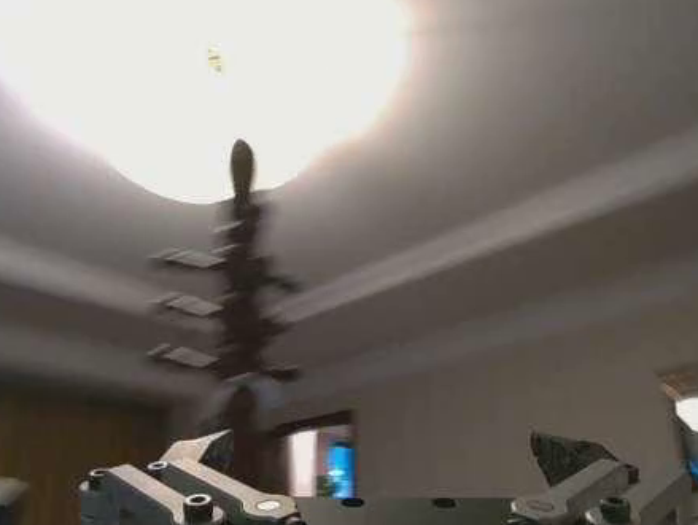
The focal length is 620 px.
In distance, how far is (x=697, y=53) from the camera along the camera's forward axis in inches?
86.51

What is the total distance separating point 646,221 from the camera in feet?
10.004

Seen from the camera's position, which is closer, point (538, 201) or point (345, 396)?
point (538, 201)

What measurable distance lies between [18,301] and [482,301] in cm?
279.3

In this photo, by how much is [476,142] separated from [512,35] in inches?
22.80

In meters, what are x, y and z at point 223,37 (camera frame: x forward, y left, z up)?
(2.007, 0.396, 0.709)

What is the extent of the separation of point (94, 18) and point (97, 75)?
0.263 meters

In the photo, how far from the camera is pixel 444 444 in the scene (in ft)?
13.901

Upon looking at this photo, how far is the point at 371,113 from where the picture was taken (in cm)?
244.7

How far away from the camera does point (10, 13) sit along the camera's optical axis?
6.407 ft

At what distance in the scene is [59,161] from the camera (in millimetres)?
2642

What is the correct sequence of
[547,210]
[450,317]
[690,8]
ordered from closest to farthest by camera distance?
[690,8]
[547,210]
[450,317]

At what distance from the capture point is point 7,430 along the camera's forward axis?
14.653 feet

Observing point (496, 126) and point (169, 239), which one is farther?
point (169, 239)

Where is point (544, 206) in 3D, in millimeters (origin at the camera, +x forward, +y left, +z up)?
(3018, -946, 270)

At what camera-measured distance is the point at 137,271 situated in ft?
11.903

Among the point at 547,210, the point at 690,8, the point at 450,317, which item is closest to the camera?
the point at 690,8

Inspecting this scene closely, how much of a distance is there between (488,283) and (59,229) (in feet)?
7.796

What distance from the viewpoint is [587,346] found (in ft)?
12.287

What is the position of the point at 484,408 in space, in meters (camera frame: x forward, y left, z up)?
(4.104, -0.905, -0.976)

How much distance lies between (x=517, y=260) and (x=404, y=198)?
0.823 m

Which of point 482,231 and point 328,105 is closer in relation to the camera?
point 328,105

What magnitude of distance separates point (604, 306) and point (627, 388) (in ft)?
1.700
